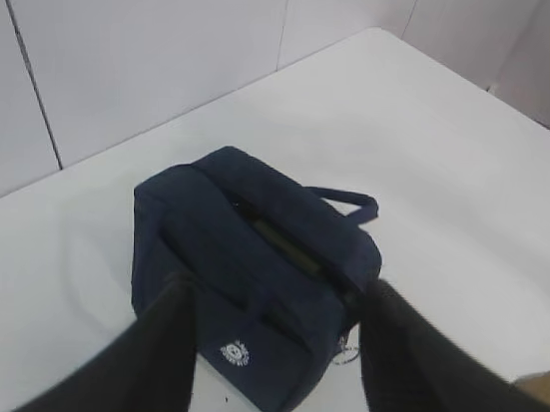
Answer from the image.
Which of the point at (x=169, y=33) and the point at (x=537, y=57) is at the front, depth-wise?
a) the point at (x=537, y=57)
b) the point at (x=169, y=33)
b)
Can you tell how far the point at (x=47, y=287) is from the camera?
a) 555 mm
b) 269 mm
a)
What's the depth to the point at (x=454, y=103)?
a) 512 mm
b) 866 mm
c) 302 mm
b)
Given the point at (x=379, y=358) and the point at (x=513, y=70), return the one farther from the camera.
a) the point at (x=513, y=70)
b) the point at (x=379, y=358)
a)
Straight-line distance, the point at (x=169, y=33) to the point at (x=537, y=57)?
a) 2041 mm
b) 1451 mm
b)
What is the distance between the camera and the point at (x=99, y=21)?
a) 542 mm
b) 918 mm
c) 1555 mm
a)
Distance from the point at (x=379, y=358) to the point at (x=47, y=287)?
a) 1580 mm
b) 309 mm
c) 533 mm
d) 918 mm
c)
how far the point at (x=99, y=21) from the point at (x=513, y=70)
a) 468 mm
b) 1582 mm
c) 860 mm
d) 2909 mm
b)
